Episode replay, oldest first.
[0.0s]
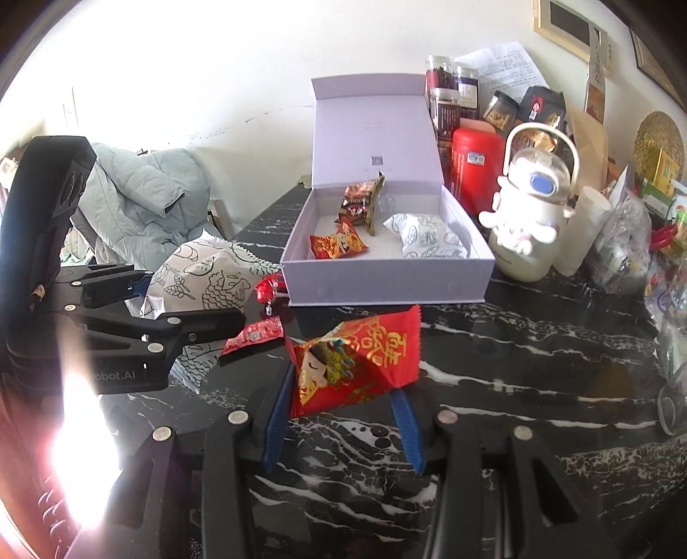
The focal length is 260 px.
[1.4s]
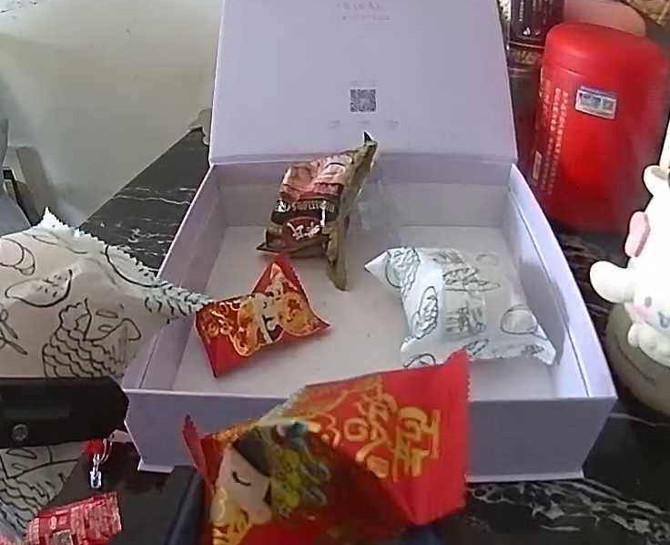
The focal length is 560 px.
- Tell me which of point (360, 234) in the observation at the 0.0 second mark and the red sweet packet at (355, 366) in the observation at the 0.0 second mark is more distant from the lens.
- Point (360, 234) in the observation at the 0.0 second mark, it's more distant.
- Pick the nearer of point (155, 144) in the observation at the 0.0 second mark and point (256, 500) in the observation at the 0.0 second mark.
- Closer: point (256, 500) in the observation at the 0.0 second mark
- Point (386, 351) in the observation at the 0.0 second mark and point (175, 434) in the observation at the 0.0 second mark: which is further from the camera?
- Farther: point (386, 351) in the observation at the 0.0 second mark
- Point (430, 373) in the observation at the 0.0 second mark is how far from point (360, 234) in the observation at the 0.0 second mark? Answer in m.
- It comes to 0.240 m.
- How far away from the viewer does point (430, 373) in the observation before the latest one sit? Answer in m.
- The depth is 0.218 m.
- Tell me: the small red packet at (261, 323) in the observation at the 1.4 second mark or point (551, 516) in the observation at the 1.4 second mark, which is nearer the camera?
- That would be point (551, 516) in the observation at the 1.4 second mark.
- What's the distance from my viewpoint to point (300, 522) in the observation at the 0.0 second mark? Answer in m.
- 0.135 m from the camera.
